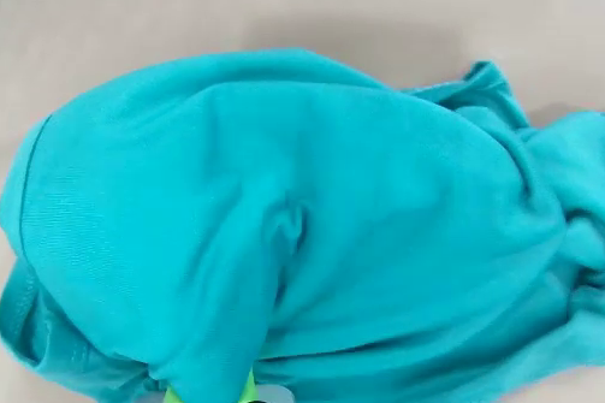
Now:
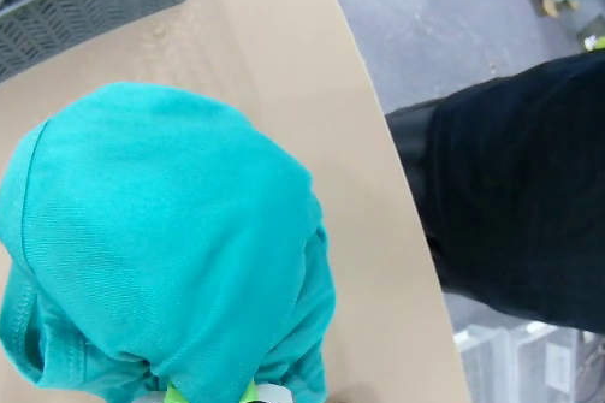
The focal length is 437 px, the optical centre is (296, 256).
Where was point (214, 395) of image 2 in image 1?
moved
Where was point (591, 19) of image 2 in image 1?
out of view
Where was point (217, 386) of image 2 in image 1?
moved
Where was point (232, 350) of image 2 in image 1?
moved
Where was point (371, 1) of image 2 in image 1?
out of view
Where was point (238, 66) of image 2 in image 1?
out of view
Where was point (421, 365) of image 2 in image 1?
out of view
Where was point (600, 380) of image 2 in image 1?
out of view
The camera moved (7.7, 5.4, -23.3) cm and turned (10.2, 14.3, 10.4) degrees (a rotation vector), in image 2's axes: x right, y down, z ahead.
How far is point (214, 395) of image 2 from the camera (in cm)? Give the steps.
Match in image 1: it moved, so can't triangulate
Depth: about 11.1 cm
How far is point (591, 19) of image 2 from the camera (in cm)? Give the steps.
Match in image 1: out of view, so can't triangulate
Depth: about 156.4 cm
